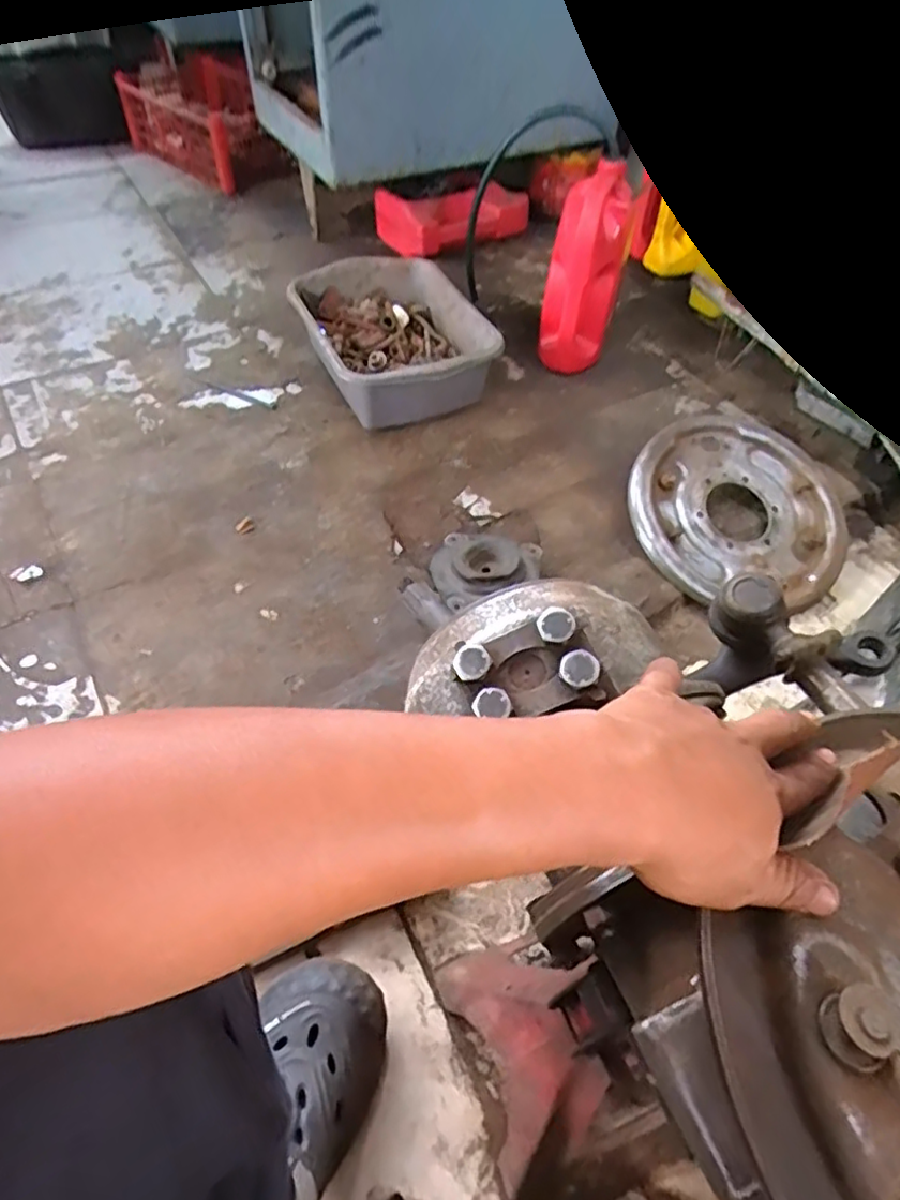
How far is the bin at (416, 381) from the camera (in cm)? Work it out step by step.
Endpoints: (359, 256), (444, 416)
Physical size: about 26.7 cm
Size in pixels = sqrt((444 - 359)^2 + (416 - 256)^2) = 181 px
Focal length: about 670 px
Depth = focal length * physical size / size in pixels = 670 * 26.7 / 181 = 98.8 cm
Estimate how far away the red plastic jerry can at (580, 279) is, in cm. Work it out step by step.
Endpoints: (611, 159), (562, 374)
Physical size: about 32.3 cm
Size in pixels = sqrt((611 - 562)^2 + (374 - 159)^2) = 221 px
Depth = focal length * physical size / size in pixels = 670 * 32.3 / 221 = 97.9 cm
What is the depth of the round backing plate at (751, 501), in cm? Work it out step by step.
Endpoints: (628, 513), (844, 513)
Physical size: about 29.9 cm
Size in pixels = 844 - 628 = 216 px
Depth = focal length * physical size / size in pixels = 670 * 29.9 / 216 = 92.7 cm
